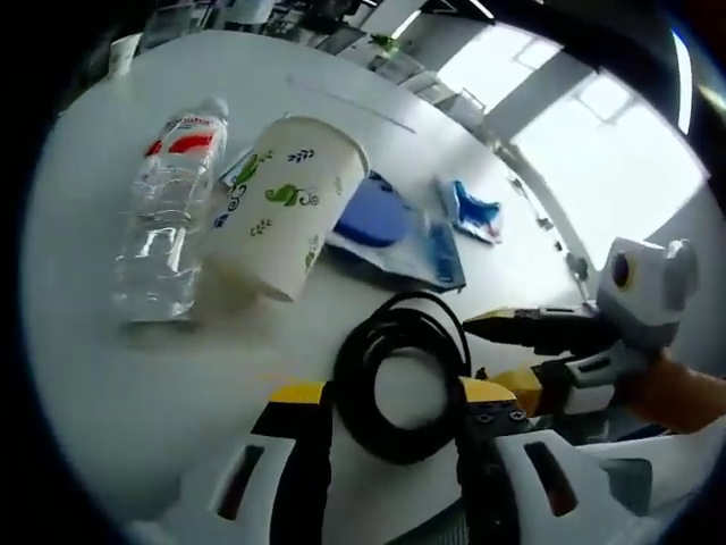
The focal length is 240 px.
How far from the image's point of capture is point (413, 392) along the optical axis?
0.15m

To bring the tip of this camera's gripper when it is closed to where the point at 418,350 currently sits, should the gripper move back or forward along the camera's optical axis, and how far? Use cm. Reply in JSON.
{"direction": "forward", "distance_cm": 4.9}

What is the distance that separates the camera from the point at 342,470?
101 mm

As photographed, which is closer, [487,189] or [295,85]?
[295,85]

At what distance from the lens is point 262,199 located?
0.09m

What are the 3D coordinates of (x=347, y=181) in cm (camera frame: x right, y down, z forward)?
(-1.9, -4.9, 11.1)

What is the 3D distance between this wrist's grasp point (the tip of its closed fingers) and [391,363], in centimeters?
3.2

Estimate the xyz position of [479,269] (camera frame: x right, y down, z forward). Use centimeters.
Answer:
(11.9, -1.4, 29.3)

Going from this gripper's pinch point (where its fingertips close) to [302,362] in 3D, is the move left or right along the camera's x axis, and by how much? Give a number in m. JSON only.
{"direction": "left", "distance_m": 0.044}

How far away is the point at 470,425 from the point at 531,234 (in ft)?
2.42

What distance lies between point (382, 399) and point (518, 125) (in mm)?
3131

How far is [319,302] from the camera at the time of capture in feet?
0.48

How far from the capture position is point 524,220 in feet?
2.23

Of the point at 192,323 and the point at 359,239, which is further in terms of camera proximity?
the point at 359,239

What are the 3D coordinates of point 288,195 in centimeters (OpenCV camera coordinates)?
(-4.1, -3.5, 9.0)

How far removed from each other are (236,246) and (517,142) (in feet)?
9.98

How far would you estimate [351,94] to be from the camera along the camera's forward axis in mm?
390

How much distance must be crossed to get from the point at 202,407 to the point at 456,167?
569 millimetres

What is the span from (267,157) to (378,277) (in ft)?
0.40

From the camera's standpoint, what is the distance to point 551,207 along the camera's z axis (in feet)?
6.16

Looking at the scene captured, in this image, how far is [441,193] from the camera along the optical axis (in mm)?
333

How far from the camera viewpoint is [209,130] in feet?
0.29

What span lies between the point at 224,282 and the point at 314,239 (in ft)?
0.21

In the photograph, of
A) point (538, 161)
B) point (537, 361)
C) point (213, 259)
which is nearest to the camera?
point (213, 259)

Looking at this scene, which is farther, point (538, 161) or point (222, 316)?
point (538, 161)

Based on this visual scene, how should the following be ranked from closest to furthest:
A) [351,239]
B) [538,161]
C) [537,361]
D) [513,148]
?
1. [351,239]
2. [537,361]
3. [538,161]
4. [513,148]

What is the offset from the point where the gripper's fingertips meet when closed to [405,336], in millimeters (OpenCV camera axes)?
(16, -11, 40)
